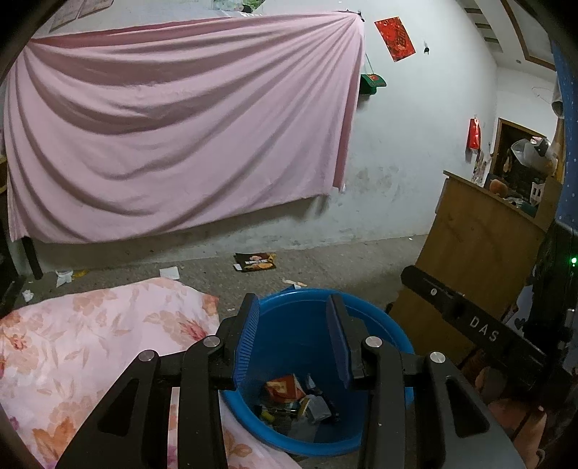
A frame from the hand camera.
Depth-wise, of the pink sheet at (x=173, y=137) and the wooden cabinet at (x=473, y=260), the nearer is the wooden cabinet.
Along the optical axis, the point at (x=260, y=280) lies beyond the point at (x=256, y=400) by 690 millimeters.
The range from the camera to the point at (x=380, y=215) is 1567 millimeters.
In camera coordinates, the blue plastic bucket at (x=379, y=318) has a depth of 325 millimeters.
